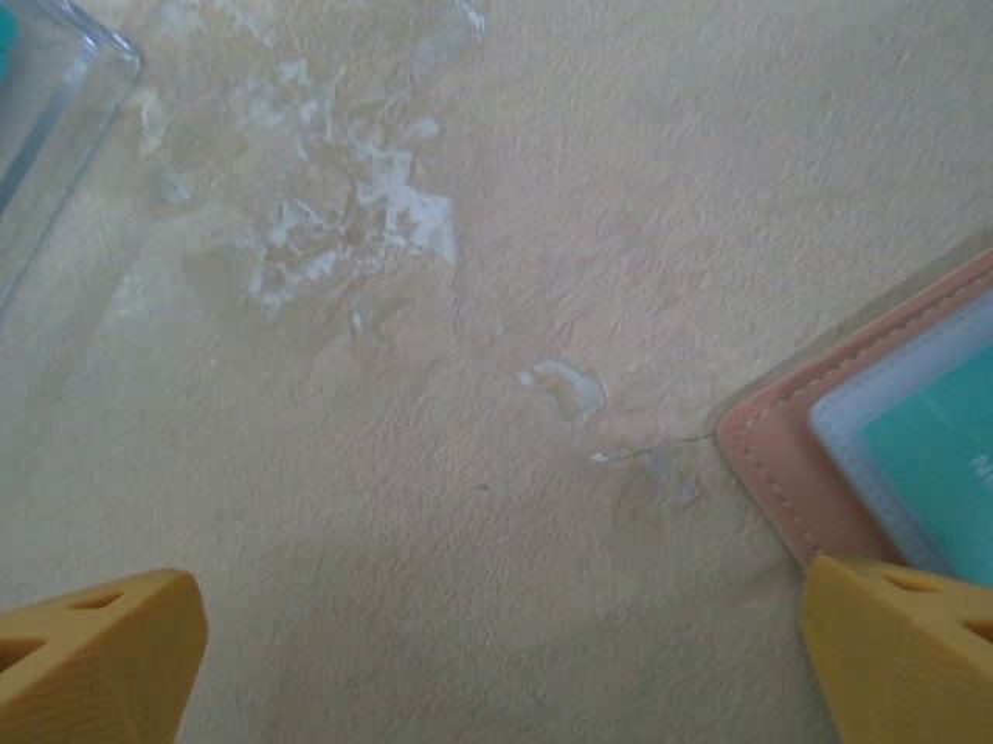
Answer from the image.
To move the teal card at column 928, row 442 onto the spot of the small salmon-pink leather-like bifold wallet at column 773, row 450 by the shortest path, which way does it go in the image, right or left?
Left

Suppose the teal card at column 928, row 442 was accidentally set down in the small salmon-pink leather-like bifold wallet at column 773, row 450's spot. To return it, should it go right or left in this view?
Right

